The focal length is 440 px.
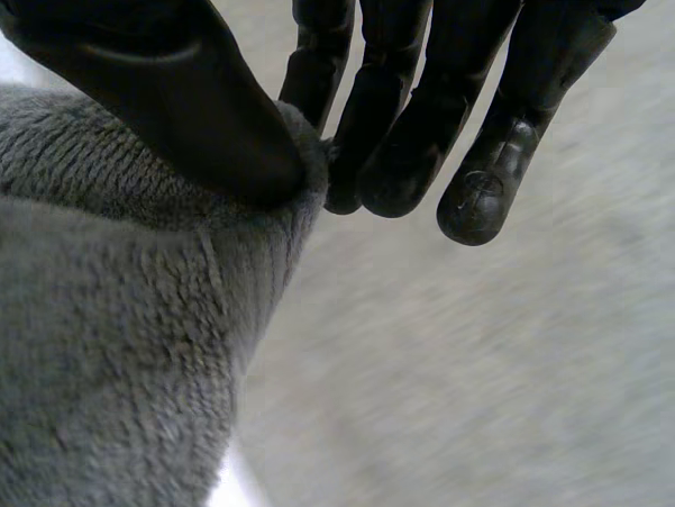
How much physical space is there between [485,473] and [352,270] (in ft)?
0.950

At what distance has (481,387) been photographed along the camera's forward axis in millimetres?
531

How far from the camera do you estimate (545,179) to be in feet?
1.715

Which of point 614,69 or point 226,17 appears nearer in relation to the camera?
point 614,69

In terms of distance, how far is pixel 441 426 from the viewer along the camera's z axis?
1.772ft

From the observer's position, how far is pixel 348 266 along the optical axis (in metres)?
0.576

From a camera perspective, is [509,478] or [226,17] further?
[226,17]

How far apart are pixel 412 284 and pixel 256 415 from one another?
275 millimetres

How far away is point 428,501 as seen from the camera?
0.540 meters

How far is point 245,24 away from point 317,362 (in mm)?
488

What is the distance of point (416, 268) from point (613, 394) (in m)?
0.259

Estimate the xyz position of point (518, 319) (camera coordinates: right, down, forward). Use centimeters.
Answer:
(21.3, 7.8, 52.3)

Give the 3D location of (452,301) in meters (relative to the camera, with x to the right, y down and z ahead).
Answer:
(0.140, 0.059, 0.543)

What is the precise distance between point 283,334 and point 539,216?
1.160ft

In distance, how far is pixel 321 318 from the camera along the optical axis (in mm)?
583

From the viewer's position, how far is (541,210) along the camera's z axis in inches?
20.55

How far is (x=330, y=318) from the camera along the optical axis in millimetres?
580

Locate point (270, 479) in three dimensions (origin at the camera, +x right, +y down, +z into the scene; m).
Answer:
(-0.090, 0.301, 0.591)

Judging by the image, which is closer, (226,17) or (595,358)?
(595,358)

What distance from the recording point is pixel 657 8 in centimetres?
50.2

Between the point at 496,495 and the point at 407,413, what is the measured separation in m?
0.136
